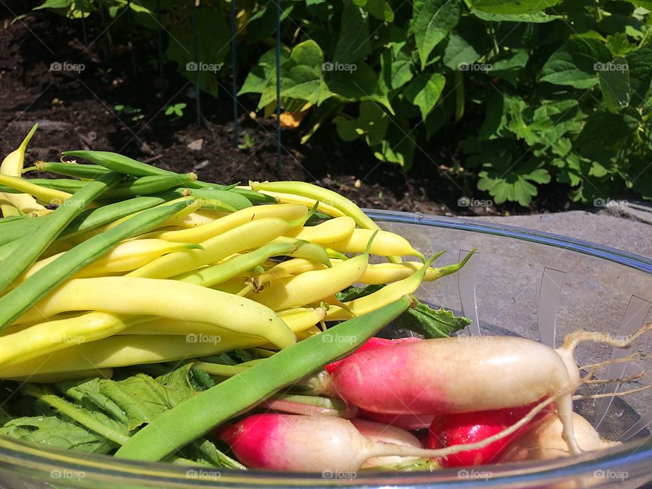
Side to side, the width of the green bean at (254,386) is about 10 millimetres.
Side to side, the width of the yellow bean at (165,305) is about 11 millimetres.
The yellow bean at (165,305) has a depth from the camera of 279 millimetres.
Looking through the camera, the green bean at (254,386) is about 273 millimetres away.
